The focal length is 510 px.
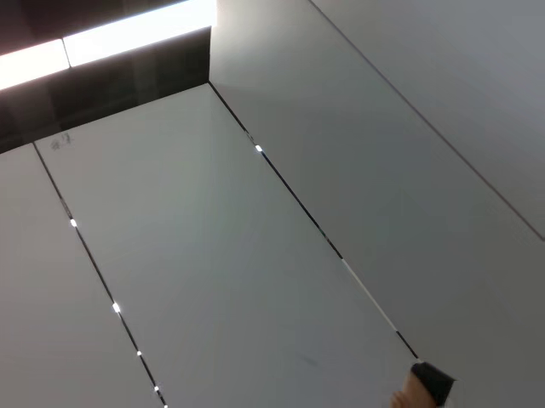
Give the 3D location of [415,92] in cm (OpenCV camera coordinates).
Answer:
(18.8, -15.5, 70.9)

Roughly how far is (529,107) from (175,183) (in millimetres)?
689

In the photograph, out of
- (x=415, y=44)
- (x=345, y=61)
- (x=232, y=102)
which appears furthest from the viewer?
(x=232, y=102)

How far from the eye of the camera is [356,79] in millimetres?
805

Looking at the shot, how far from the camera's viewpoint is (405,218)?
2.749ft

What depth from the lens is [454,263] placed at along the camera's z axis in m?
0.78

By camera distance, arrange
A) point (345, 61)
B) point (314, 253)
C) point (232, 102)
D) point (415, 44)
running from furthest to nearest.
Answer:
point (232, 102) → point (314, 253) → point (345, 61) → point (415, 44)

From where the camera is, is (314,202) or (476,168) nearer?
(476,168)

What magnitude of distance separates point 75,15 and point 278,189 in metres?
1.72

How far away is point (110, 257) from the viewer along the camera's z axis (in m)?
0.96

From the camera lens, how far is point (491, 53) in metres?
0.59

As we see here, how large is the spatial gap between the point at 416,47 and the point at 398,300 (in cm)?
44.5

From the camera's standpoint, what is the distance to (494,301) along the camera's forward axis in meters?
0.74

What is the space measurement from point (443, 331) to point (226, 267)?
0.40 metres

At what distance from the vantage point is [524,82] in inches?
22.62

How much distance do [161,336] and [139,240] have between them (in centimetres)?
19.4

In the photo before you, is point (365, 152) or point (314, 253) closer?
point (365, 152)

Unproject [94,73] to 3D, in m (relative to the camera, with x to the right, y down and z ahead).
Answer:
(-1.051, -0.757, 2.982)

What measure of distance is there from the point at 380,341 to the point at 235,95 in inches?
23.73

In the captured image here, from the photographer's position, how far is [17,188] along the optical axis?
1023 mm

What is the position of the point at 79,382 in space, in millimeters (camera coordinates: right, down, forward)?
(-319, 285, 836)

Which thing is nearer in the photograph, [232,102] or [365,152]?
[365,152]

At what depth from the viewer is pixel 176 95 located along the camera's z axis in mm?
1187
